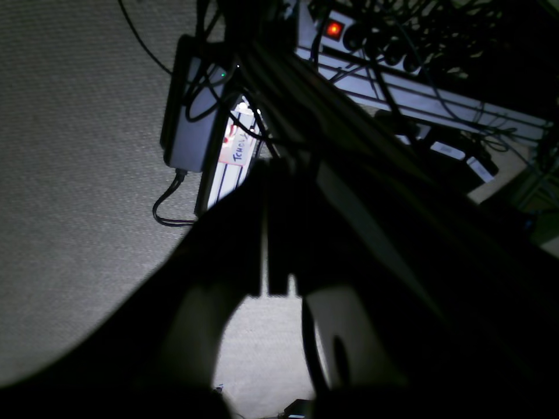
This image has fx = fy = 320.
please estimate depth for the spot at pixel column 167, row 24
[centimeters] About 50.1cm.
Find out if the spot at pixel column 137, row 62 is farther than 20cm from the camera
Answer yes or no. Yes.
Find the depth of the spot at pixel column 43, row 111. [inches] About 20.9in.
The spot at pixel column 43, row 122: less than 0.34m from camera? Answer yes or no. No.
